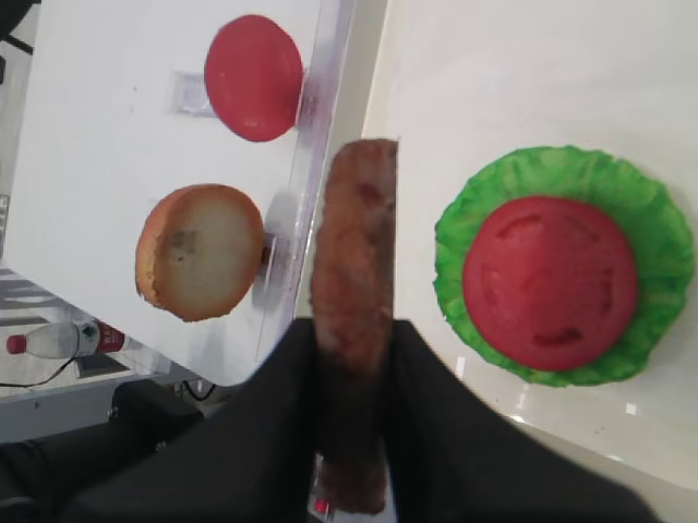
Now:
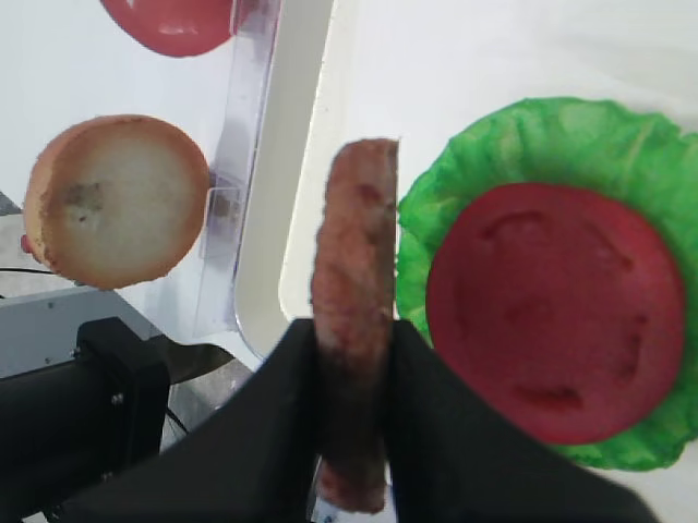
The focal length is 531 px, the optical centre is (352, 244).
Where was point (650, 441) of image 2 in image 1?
[628, 355]
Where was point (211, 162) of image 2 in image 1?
[264, 224]
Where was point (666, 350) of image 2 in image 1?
[627, 286]
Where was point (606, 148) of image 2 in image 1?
[572, 173]
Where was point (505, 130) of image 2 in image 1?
[505, 169]
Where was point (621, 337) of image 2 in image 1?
[598, 284]
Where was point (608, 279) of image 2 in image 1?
[585, 249]
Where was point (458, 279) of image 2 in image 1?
[484, 269]
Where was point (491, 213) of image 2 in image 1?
[503, 220]
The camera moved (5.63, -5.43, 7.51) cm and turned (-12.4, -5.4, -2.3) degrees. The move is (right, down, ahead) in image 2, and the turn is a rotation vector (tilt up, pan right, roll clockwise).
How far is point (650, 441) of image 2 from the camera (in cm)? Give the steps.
In image 1: (628, 355)
Lens distortion: small
With the camera's turn undone = (628, 355) rotated by (12.4, 5.4, 2.3) degrees = (685, 254)
Parallax in y = 254 − 441 = -187 px
Pixels from centre = 254 − 244 = 10 px
Depth = (focal length × move down − pixels from centre × move ahead) / parallax = (531 × (-5.43) − 10 × 7.51) / (-187) = (-2883.33 − 75.1) / (-187) = -2958.43 / (-187) = 15.8 cm
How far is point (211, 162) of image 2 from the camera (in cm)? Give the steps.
In image 1: (264, 224)
Lens distortion: small
With the camera's turn undone = (264, 224) rotated by (12.4, 5.4, 2.3) degrees = (316, 104)
Parallax in x = 316 − 211 = 105 px
Pixels from centre = 316 − 352 = -36 px
Depth = (focal length × move right − pixels from centre × move ahead) / parallax = (531 × 5.63 − (-36) × 7.51) / 105 = (2989.53 − (-270.36)) / 105 = 3259.89 / 105 = 31.0 cm
